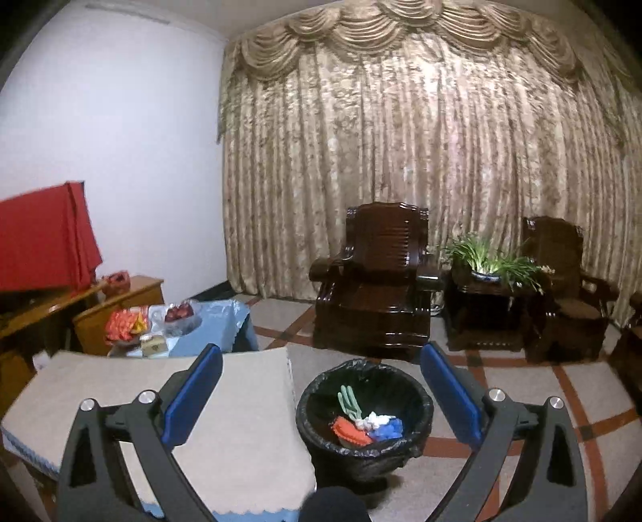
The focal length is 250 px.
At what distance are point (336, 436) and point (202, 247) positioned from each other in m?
2.532

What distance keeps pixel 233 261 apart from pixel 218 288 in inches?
15.00

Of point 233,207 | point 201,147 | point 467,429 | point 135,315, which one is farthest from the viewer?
point 233,207

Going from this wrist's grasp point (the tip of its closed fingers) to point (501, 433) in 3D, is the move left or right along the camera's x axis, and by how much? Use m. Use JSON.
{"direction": "right", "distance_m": 0.057}

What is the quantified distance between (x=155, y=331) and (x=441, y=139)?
246.4cm

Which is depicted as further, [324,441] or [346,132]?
[346,132]

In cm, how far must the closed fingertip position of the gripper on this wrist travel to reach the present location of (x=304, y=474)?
47.1

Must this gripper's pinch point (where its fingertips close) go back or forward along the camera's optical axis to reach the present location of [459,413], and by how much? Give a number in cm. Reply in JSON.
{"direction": "back", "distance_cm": 5.3}

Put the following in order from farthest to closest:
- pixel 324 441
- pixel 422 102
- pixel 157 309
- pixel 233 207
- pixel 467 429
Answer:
pixel 233 207, pixel 422 102, pixel 157 309, pixel 324 441, pixel 467 429

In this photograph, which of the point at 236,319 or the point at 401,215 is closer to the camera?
the point at 236,319

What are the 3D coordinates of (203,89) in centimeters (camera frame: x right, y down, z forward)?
(-139.5, -218.5, 207.3)

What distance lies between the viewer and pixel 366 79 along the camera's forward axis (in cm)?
178.2

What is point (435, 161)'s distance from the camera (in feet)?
6.009

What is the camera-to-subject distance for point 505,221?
1.664m

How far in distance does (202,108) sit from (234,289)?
2.298m

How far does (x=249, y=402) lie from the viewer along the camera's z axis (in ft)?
2.031

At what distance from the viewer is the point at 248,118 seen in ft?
7.804

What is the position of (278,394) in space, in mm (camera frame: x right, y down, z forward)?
(-124, 352, 655)

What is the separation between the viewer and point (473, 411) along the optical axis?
68 mm

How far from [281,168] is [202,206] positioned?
992 mm

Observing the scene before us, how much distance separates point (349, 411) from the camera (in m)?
0.652

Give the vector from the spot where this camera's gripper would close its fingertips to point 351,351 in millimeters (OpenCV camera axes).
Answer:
(214, 514, 1561)

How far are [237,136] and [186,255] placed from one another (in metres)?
1.508

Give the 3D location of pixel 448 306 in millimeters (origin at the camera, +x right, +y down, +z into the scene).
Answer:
(1062, 277, 1854)

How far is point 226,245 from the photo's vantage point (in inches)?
113.92

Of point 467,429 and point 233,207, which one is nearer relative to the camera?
point 467,429

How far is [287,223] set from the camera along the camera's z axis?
254.4 centimetres
